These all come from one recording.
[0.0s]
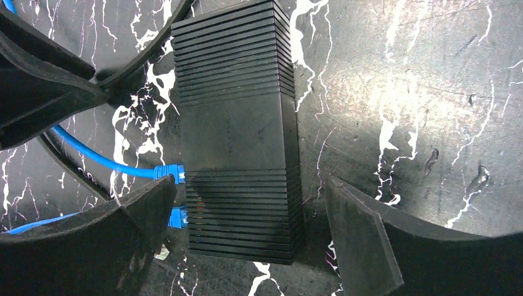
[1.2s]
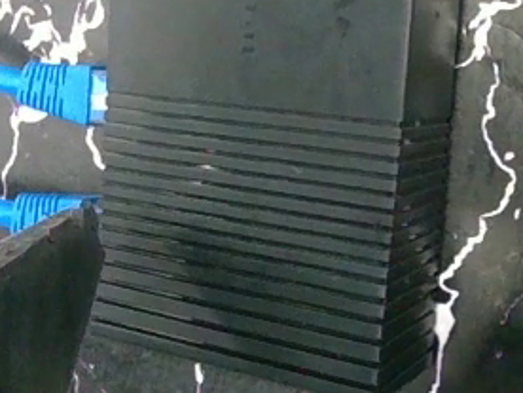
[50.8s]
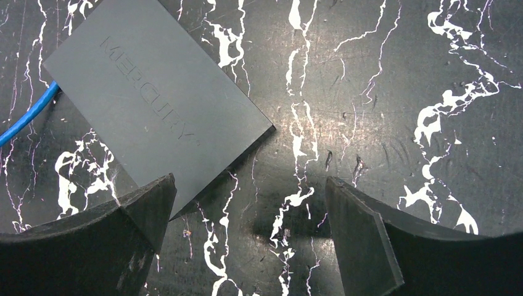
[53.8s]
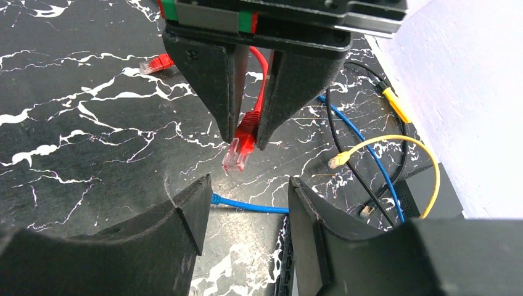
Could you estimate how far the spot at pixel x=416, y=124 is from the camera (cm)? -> 58.4
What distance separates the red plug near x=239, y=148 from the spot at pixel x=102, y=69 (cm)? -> 20.3
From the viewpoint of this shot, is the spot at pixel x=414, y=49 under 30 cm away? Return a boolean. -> false
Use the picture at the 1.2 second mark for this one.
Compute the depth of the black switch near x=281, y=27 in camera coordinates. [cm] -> 14.7
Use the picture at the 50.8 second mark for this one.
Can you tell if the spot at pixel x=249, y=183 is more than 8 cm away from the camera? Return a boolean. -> true
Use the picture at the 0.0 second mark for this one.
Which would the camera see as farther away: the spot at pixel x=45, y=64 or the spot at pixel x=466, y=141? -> spot at pixel x=45, y=64
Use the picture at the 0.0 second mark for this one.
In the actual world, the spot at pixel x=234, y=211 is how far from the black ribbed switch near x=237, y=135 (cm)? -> 4.2
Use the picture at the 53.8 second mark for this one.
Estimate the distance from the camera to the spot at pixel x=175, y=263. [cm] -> 8.5
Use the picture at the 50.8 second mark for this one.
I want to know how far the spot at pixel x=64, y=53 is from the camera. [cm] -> 20.1
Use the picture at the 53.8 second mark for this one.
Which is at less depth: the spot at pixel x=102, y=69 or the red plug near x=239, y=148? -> red plug near x=239, y=148
